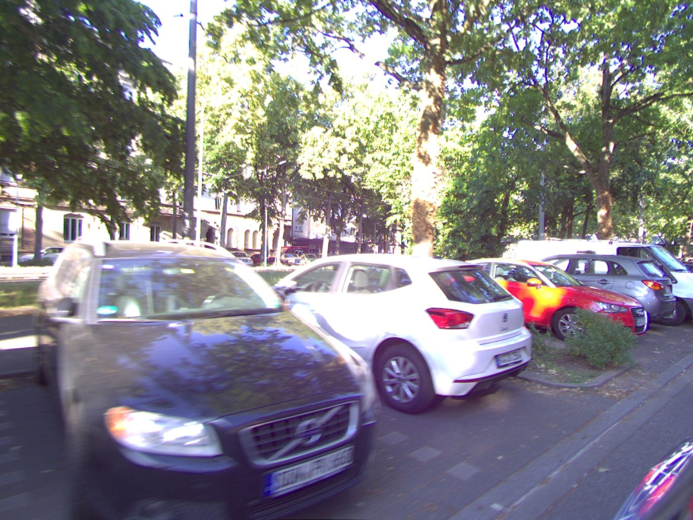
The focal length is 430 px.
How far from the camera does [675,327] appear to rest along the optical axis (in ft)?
33.0

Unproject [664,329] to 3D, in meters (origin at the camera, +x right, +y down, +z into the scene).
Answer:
(6.75, 1.42, 9.63)

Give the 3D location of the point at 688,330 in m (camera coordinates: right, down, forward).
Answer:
(7.24, 1.43, 9.63)

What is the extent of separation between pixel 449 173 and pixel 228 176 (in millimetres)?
15456

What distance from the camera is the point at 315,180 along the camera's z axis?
33532 millimetres

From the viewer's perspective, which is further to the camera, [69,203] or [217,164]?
[217,164]

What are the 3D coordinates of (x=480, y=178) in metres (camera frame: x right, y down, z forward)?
(7.31, -4.29, 23.95)

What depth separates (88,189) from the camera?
9.49 metres

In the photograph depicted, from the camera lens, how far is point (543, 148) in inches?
714

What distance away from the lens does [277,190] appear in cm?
3817

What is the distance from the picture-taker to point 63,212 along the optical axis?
32.4 m

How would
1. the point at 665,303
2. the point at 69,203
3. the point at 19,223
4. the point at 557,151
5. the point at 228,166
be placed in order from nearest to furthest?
the point at 665,303
the point at 69,203
the point at 557,151
the point at 228,166
the point at 19,223

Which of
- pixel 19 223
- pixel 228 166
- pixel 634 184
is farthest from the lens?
pixel 19 223

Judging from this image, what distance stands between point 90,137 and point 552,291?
346 inches

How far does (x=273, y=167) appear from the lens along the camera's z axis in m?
37.2

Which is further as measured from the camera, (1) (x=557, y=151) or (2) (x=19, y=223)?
(2) (x=19, y=223)

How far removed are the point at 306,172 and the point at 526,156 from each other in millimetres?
15094

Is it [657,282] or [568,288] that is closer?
[568,288]

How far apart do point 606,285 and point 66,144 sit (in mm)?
12367

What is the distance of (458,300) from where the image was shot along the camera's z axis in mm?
3982

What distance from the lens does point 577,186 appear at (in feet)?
85.0

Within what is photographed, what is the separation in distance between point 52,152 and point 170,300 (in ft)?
28.4

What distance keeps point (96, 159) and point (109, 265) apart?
303 inches
